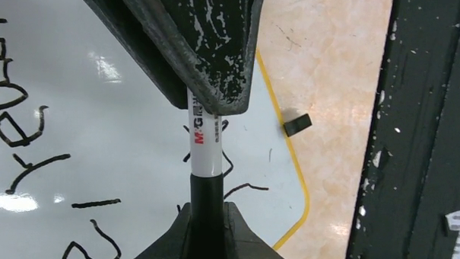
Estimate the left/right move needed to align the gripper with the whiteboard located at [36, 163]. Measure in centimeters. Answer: left 9.8 cm
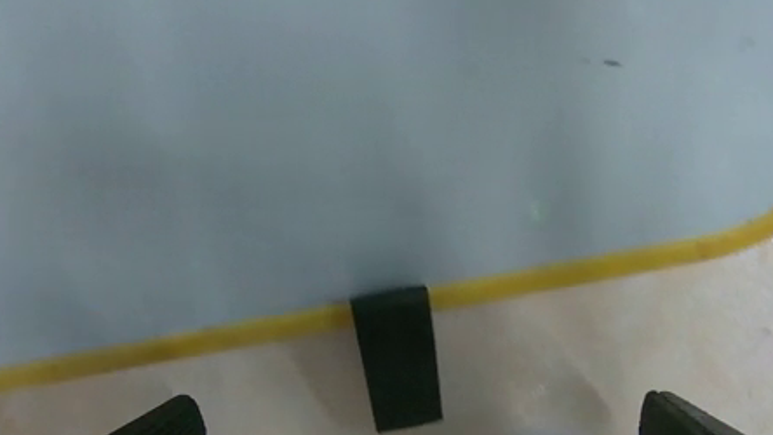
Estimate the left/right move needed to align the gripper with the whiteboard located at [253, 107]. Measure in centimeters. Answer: left 3.5 cm
